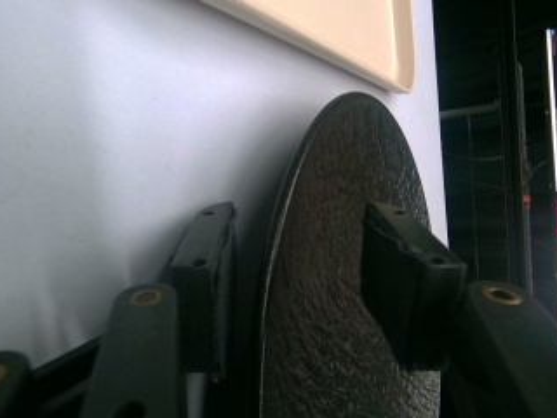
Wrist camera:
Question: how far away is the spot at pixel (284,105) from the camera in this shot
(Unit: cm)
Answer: Estimated at 14.4 cm.

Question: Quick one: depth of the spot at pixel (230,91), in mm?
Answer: It's about 117 mm away.

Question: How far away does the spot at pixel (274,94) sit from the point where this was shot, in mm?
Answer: That's 138 mm.

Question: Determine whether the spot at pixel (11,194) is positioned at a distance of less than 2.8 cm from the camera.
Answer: no

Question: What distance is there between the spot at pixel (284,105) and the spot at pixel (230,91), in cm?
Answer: 3.2 cm

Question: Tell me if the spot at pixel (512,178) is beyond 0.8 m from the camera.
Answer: yes

